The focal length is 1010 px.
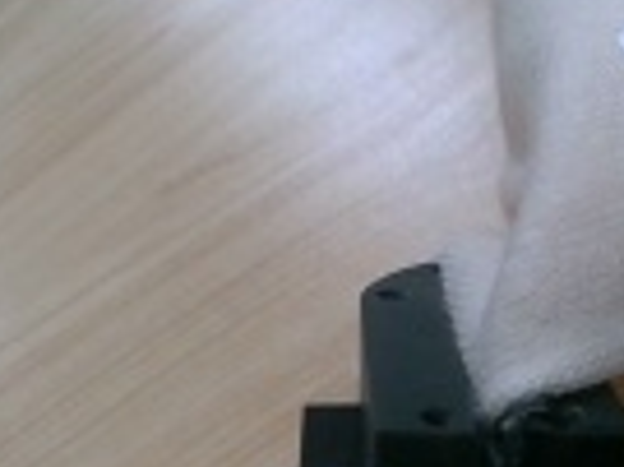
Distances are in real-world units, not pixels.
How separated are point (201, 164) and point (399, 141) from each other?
0.155 feet

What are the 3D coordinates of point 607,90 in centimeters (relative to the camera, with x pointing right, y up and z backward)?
(2.6, 1.2, -8.8)

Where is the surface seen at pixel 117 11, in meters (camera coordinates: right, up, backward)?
(-0.053, 0.060, -0.284)

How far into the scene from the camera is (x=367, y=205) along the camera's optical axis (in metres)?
0.186

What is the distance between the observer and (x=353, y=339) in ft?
0.544

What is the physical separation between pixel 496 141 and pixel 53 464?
9.9 cm

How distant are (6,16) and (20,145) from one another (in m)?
0.072

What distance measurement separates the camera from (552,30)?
0.315 ft

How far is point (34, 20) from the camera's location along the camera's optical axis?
30.3 centimetres

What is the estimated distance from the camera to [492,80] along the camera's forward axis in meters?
0.194

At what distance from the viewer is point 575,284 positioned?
0.087 metres

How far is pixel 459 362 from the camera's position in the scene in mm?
94

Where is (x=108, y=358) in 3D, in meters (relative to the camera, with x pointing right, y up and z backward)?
(-0.038, -0.024, -0.191)

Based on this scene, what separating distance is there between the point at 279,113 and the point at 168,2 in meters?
0.073

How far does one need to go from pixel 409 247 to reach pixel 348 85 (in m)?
0.052

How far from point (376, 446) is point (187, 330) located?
108mm

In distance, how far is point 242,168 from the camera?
0.211 metres

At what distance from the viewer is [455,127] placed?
0.623 ft
